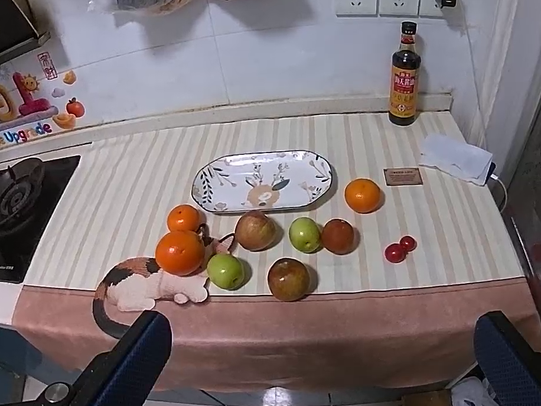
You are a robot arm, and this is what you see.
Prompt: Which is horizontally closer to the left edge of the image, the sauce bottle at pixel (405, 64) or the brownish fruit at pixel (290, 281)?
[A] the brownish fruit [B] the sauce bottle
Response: A

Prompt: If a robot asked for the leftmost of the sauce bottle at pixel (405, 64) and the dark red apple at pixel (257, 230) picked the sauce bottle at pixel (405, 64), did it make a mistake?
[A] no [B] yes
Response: B

